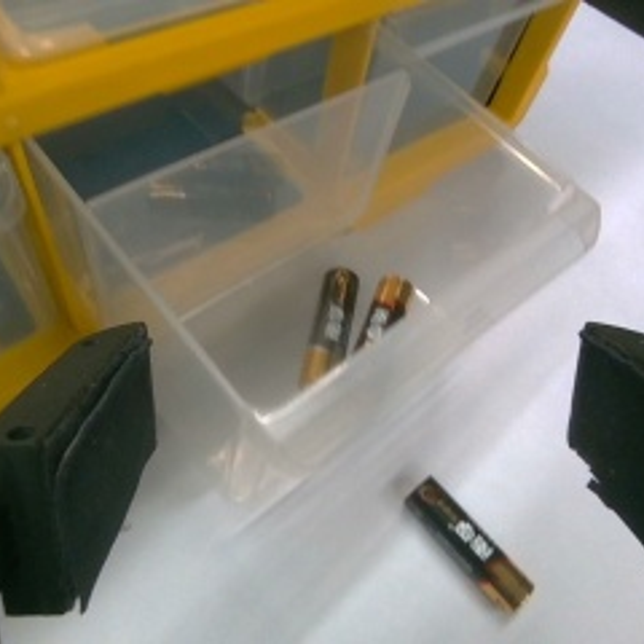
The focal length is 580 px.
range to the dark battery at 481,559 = 19.3 centimeters
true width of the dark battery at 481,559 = 1.4 centimeters
